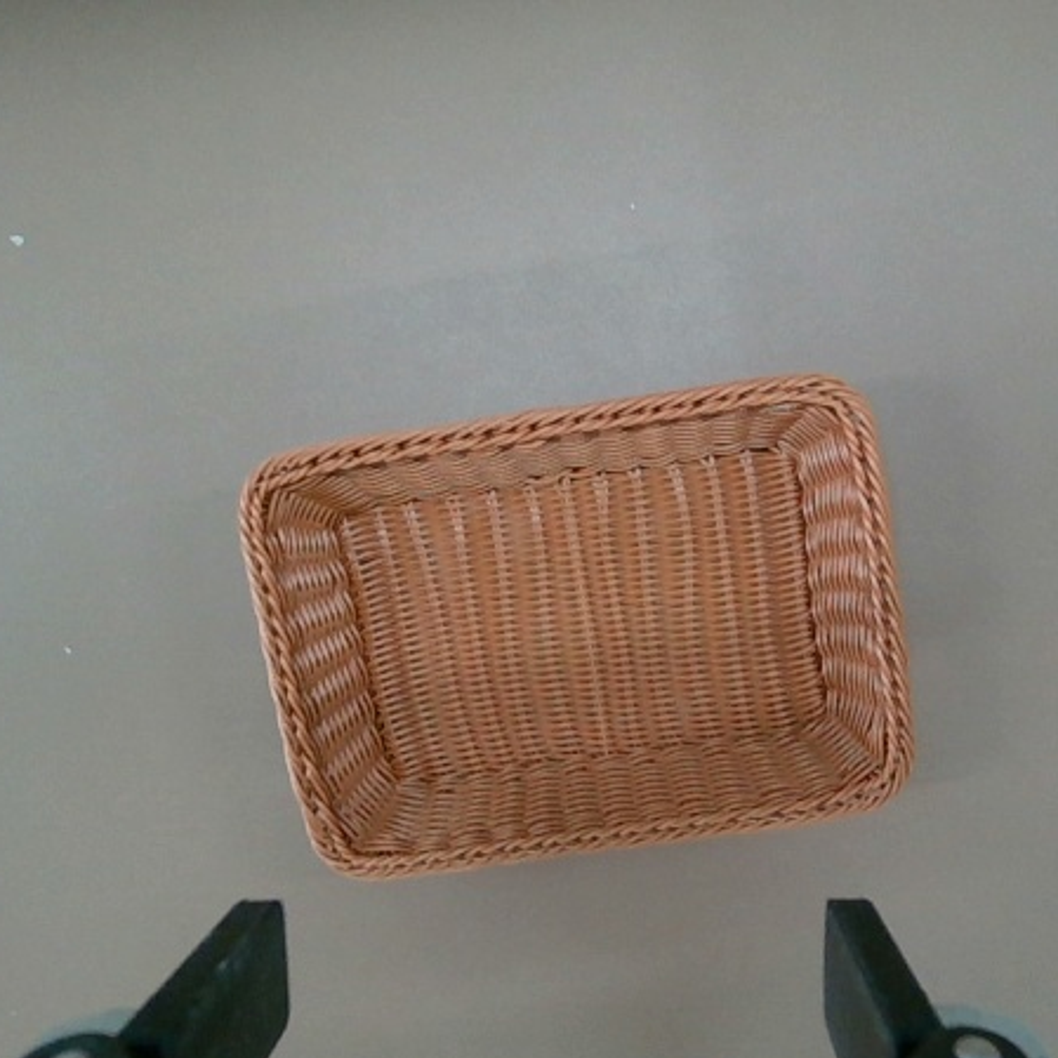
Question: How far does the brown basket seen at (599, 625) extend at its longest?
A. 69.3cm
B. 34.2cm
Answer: B

